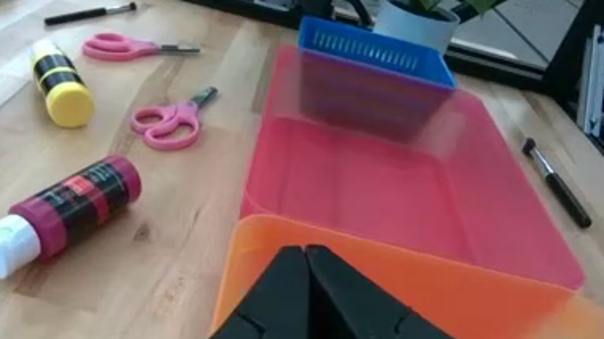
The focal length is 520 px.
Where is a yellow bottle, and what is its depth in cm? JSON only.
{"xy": [59, 83], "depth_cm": 38.4}
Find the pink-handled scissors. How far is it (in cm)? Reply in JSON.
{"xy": [154, 120], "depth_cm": 43.4}
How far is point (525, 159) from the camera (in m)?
0.533
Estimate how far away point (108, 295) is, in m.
0.274
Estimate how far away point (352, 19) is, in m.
0.724
